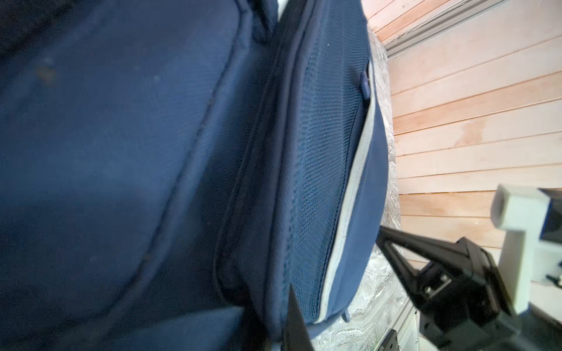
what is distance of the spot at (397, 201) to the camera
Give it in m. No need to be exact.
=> 0.58 metres.
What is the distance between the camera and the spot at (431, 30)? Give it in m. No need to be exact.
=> 0.57 metres.
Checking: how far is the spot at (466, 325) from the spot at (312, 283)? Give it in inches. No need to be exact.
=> 6 inches.
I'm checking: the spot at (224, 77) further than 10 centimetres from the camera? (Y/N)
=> N.
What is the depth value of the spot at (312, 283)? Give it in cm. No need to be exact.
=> 11 centimetres.
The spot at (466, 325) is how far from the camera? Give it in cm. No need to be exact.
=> 16 centimetres.
